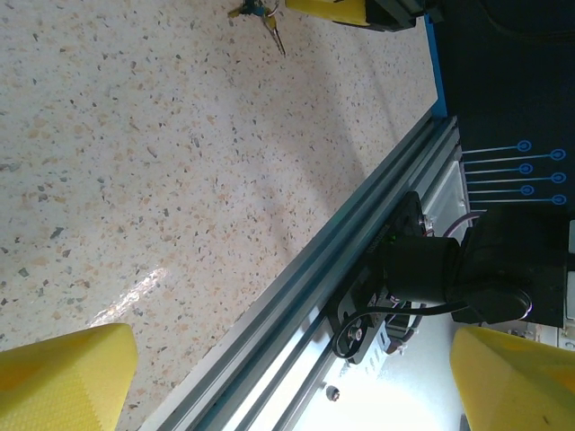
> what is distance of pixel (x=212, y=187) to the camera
19.4 centimetres
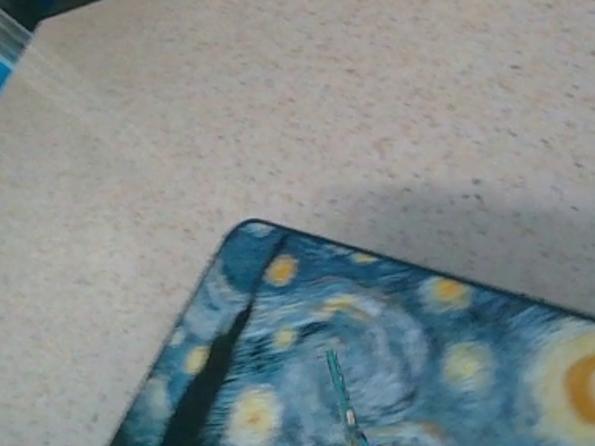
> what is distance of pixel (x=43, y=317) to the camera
45.5 centimetres
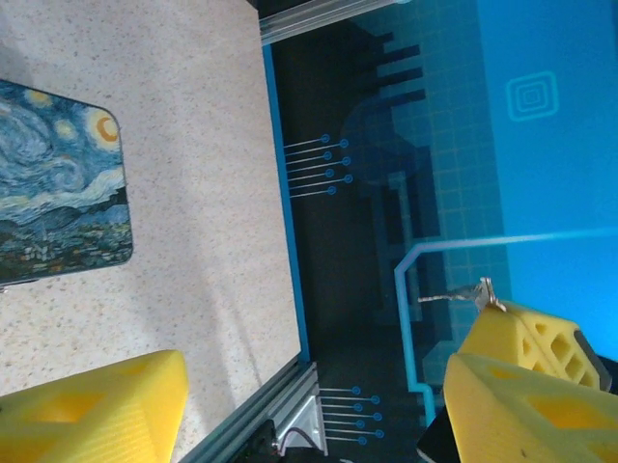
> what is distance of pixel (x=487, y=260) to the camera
69.1 centimetres
